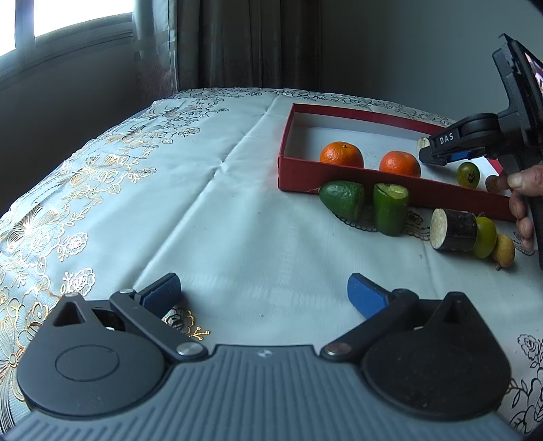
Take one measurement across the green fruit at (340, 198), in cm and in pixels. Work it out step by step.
Physical size: about 2.9 cm
Opposite edges: (338, 215), (344, 180)
Size in pixels = sqrt((344 - 338)^2 + (215 - 180)^2) = 36 px
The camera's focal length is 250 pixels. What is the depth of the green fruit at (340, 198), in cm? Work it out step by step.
Distance from the camera = focal length * physical size / size in pixels = 250 * 2.9 / 36 = 20.1 cm
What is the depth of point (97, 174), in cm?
26.4
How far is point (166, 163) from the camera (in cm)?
27.9
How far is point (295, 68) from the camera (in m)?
1.050
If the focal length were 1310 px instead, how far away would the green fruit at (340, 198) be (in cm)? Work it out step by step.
Distance from the camera = focal length * physical size / size in pixels = 1310 * 2.9 / 36 = 105.5 cm
